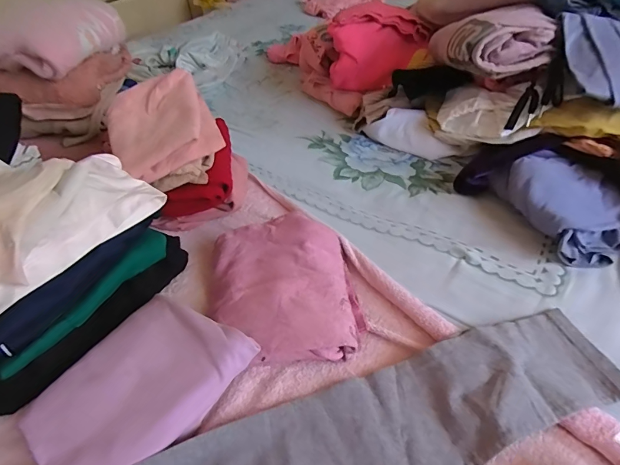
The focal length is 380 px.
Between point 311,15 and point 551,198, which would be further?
point 311,15

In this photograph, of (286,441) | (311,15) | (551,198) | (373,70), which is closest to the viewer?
(286,441)

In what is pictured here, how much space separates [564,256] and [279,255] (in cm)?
38.2

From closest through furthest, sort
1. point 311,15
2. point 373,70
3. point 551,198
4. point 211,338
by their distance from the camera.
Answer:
point 211,338, point 551,198, point 373,70, point 311,15

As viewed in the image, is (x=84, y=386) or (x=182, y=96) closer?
(x=84, y=386)

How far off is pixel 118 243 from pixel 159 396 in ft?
0.670

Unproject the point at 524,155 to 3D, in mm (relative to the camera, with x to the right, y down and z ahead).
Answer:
(351, -127, 653)

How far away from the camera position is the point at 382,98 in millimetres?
802

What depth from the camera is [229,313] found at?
46.9cm

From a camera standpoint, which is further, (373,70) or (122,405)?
(373,70)

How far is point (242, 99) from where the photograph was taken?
101.7 centimetres

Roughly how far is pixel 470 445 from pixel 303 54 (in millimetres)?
897

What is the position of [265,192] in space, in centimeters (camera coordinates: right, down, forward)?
(-8.3, -7.5, 70.7)

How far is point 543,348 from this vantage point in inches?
17.75

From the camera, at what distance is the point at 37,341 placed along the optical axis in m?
0.413

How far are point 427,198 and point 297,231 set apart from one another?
27.0cm

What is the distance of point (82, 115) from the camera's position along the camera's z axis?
0.747 m

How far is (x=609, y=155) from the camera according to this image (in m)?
0.620

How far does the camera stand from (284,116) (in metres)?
0.918

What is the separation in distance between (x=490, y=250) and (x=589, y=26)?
37.5 centimetres

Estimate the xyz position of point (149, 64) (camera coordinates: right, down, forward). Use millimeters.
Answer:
(-509, -532, 1187)

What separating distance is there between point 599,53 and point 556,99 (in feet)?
0.264

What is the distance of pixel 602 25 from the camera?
0.609 m
